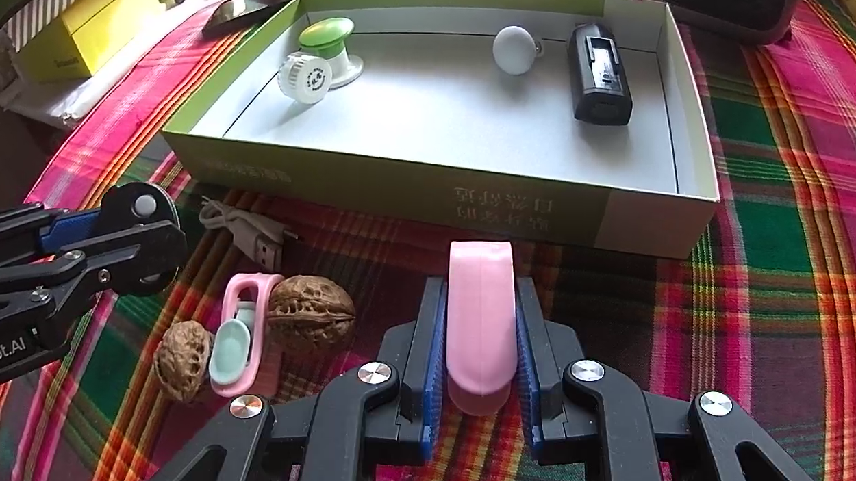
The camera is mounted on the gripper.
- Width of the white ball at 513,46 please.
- About 24 millimeters.
